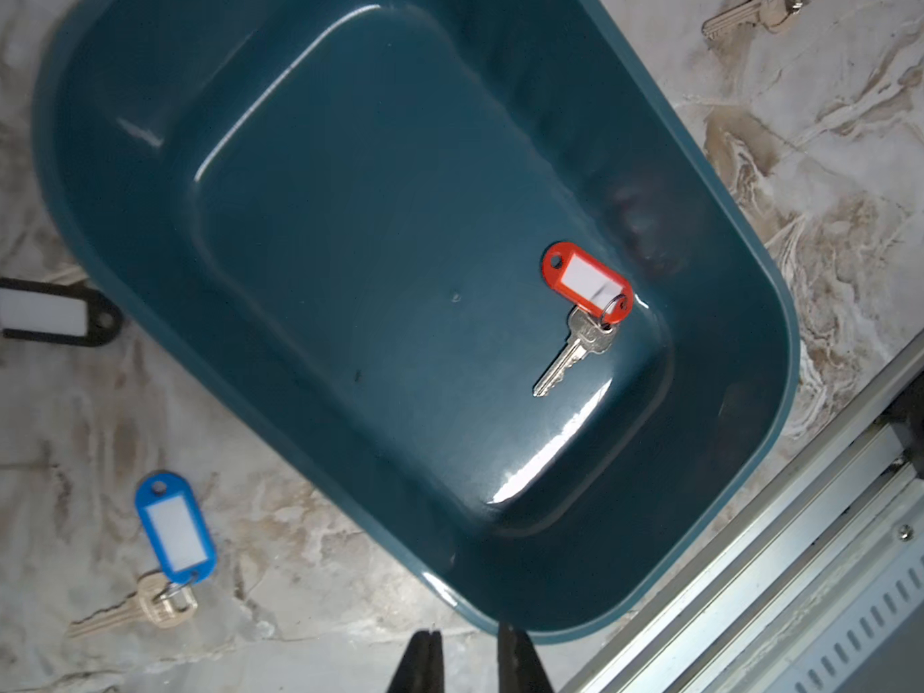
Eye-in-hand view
On the horizontal axis of the image, the gripper is positioned relative to the red-tagged key at [595, 289] on the left.
In this photo, the way the silver key at [591, 336] must go, left or right, to reach the blue-tagged key at [165, 499] is left.
The vertical direction in the image that takes the gripper away from the silver key at [591, 336] is down.
